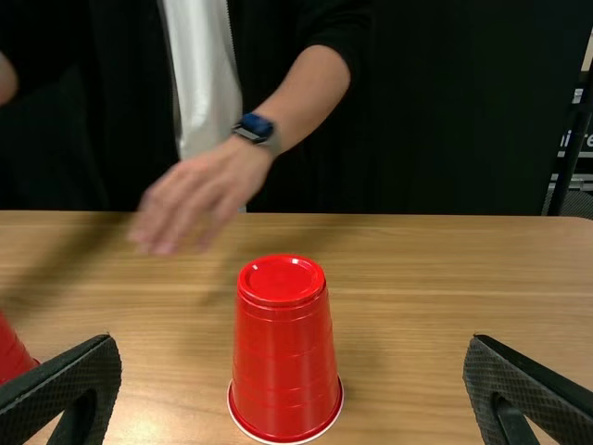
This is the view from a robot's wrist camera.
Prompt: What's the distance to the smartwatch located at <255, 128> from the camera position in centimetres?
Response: 41.3

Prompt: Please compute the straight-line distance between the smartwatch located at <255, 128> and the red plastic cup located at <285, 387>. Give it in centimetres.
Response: 28.0

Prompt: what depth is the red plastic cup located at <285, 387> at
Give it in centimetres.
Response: 24.7

